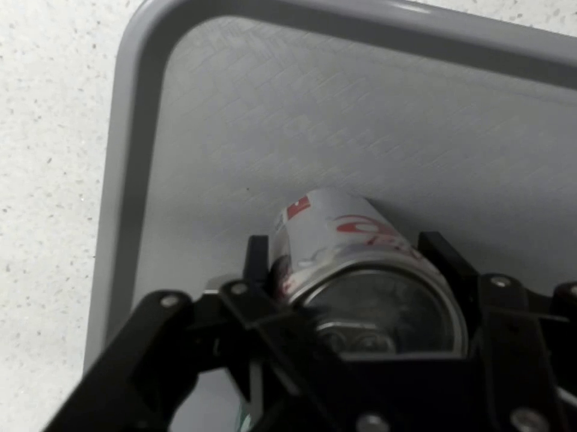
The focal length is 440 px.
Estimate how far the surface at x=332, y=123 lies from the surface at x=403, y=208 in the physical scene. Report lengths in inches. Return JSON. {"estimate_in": 2.4}
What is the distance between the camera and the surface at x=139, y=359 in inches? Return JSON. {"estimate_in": 3.7}
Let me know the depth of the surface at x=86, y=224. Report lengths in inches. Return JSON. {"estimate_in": 9.9}
